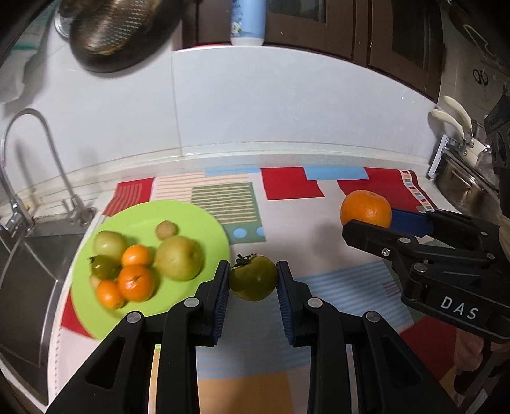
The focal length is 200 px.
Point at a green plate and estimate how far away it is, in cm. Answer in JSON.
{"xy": [137, 222], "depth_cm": 25.8}
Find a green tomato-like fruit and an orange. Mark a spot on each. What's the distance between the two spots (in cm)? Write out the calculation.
Green tomato-like fruit: at (252, 281), depth ~ 10.4 cm
Orange: at (365, 206), depth ~ 12.2 cm
Offset in the image plane ~ 9.1 cm
Depth offset = 12.2 - 10.4 = 1.8 cm
Distance = sqrt(offset in the image plane**2 + depth offset**2) = sqrt(9.1**2 + 1.8**2) = 9.3 cm
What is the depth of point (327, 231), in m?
0.271
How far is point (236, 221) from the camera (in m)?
0.281
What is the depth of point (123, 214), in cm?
25.8
